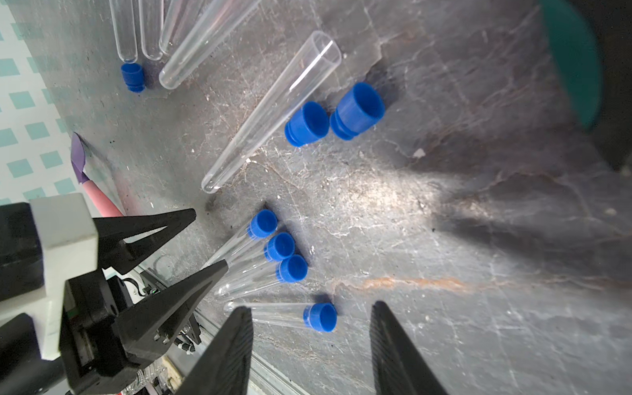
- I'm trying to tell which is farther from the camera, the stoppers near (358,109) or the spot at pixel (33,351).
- The spot at pixel (33,351).
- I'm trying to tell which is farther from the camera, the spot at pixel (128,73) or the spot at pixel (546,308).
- The spot at pixel (128,73).
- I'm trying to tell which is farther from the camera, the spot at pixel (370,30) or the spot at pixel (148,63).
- The spot at pixel (148,63).
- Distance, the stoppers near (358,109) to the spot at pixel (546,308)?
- Approximately 4 inches.
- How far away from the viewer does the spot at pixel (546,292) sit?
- Approximately 4 inches.
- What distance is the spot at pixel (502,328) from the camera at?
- Approximately 5 inches.
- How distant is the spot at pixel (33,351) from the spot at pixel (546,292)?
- Approximately 11 inches.
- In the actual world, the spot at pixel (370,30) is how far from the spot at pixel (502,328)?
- Approximately 5 inches.
